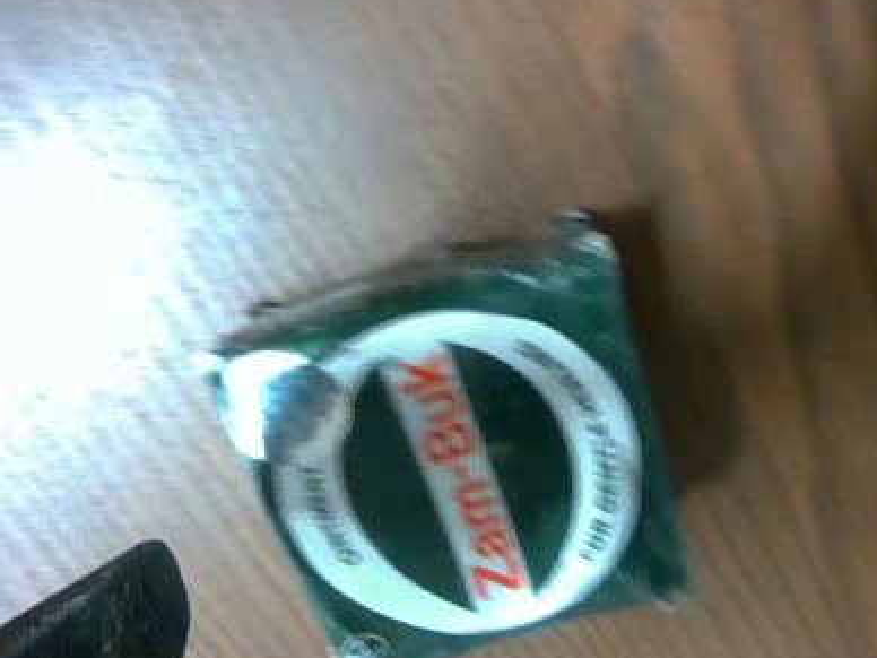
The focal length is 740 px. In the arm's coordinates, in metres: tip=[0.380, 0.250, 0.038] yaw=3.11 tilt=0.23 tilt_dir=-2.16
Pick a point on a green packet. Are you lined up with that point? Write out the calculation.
Green packet: at (439, 421)
Going straight down, the gripper lands at: (520, 513)
Offset right in the image ~ -0.011 m
Offset up in the image ~ 0.016 m
Image right, in the arm's axes = (cos(yaw), sin(yaw)) = (cos(3.11), sin(3.11)) = (-1.000, 0.032)
Image up, in the arm's axes = (-sin(yaw), cos(yaw)) = (-0.032, -1.000)
Move = offset right * image right + offset up * image up = -0.011 * (-1.000, 0.032) + 0.016 * (-0.032, -1.000) = (0.010, -0.016) m
New position = tip + move = (0.380, 0.250) + (0.010, -0.016) = (0.390, 0.234) m
Distance to move = sqrt(0.010**2 + (-0.016)**2) = 0.019 m
Lined up (within 0.02 m)? 0.019 < 0.02, so yes
